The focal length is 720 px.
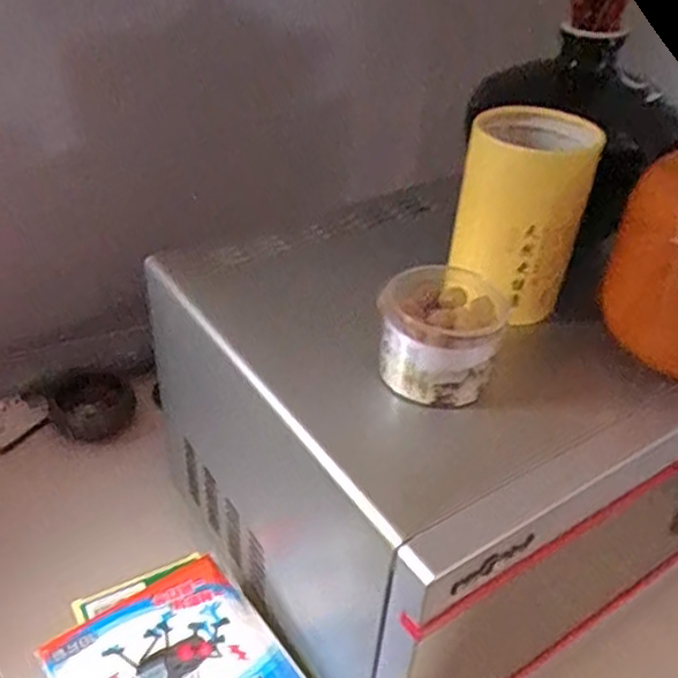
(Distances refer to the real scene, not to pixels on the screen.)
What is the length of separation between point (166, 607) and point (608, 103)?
0.53 metres

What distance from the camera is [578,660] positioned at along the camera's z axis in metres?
0.65

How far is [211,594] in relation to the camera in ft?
1.89

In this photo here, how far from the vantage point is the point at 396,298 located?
0.46 m

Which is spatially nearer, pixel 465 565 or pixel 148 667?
pixel 465 565

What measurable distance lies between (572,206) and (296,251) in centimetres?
24.3

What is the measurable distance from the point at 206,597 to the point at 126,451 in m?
0.29

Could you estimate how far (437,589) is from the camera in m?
0.37

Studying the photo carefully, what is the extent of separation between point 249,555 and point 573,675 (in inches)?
12.04

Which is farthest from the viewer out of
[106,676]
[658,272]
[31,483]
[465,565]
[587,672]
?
[31,483]

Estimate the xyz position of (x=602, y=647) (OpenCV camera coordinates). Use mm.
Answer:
(240, 281, 656)

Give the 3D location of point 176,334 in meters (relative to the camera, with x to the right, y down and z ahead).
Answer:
(-0.153, -0.004, 0.679)

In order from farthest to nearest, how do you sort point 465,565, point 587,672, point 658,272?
point 587,672
point 658,272
point 465,565

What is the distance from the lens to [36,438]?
82.2cm

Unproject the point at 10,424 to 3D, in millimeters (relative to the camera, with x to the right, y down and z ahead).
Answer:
(-371, 97, 815)

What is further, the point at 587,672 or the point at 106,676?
the point at 587,672

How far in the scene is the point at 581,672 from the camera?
63.4 centimetres

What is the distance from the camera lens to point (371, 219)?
654 millimetres

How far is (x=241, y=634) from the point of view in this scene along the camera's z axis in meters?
0.55

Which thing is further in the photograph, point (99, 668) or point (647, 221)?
point (99, 668)

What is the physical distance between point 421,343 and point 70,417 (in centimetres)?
53.6

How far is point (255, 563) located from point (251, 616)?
40 mm

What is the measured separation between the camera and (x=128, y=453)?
2.689 feet
